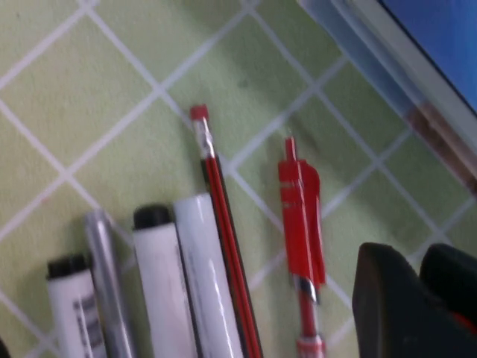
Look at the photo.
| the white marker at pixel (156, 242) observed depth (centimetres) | 16 |
